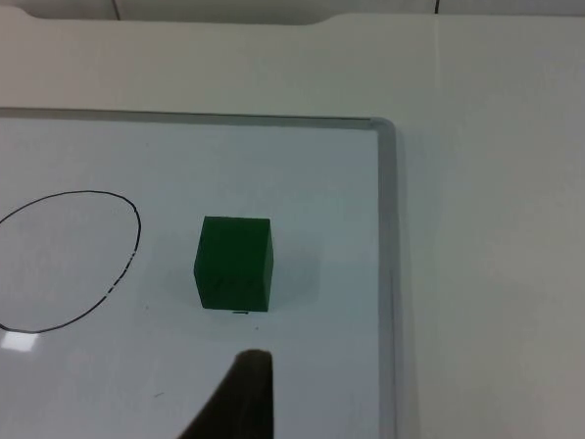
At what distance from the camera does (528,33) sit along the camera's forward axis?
0.668m

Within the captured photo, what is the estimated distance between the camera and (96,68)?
0.651m

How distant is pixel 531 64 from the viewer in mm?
629

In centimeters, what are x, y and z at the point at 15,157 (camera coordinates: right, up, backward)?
(-25.4, 5.7, -55.5)

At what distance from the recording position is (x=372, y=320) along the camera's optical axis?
42.3 centimetres

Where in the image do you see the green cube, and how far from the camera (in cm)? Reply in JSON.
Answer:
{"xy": [233, 264], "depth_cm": 39.8}

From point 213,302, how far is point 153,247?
8.3 cm

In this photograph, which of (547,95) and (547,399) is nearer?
(547,399)

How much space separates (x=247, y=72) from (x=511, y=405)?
421mm

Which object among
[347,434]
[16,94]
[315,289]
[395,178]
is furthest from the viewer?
[16,94]

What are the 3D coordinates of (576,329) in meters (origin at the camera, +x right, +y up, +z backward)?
(0.197, -0.077, -0.416)

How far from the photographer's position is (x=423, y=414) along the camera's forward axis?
378mm

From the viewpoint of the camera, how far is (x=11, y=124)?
58.7cm

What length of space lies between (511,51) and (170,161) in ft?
1.256

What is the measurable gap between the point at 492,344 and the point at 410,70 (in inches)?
12.94

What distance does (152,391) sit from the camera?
1.292 ft

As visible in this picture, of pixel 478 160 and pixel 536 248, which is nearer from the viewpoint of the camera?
pixel 536 248

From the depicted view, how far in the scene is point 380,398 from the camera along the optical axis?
0.384 meters
